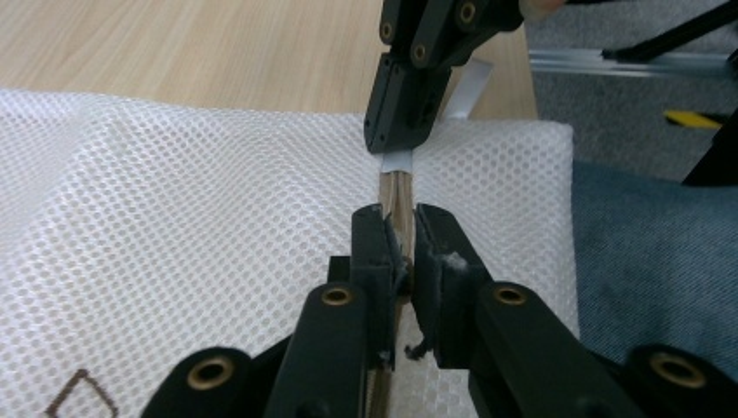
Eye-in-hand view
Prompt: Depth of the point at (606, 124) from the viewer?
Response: 105.4cm

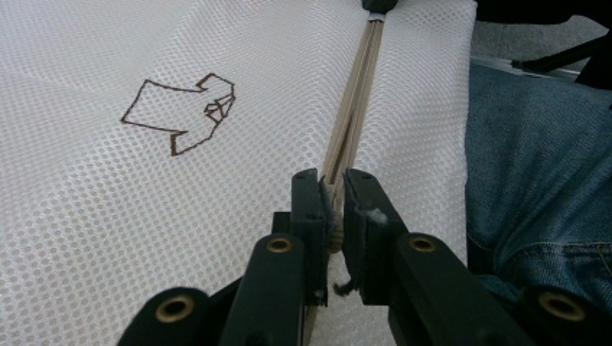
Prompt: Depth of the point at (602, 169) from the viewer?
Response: 22.8cm

